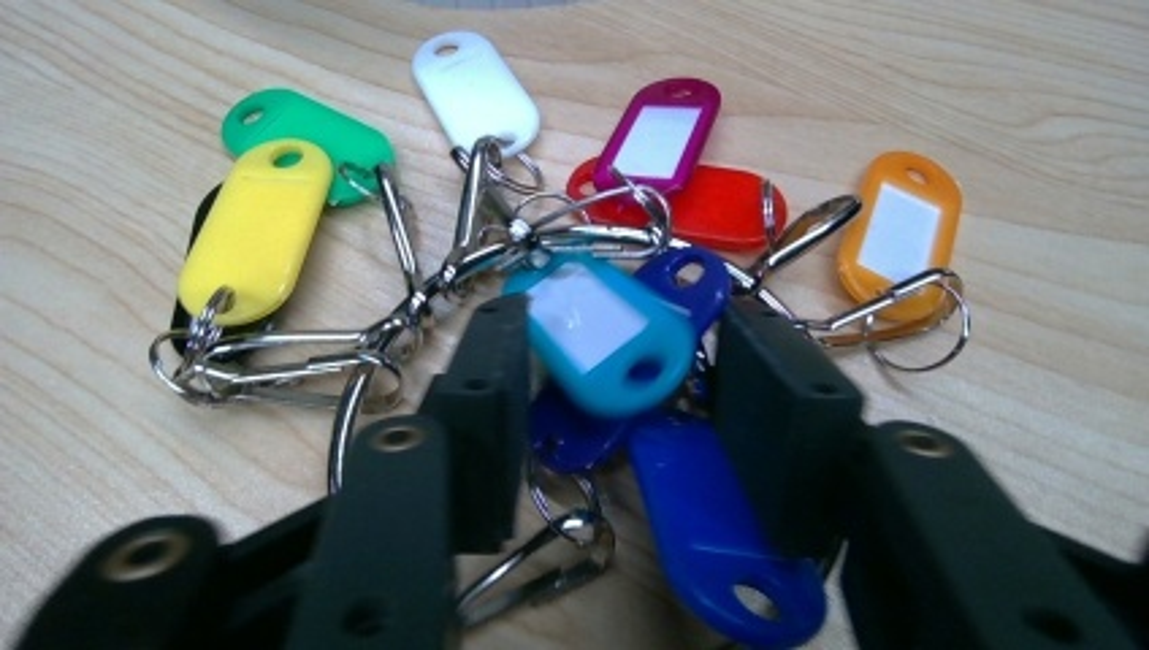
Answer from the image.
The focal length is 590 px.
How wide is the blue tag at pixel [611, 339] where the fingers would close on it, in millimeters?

I'd put it at 20 millimeters.

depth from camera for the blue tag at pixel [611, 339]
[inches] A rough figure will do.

4 inches.

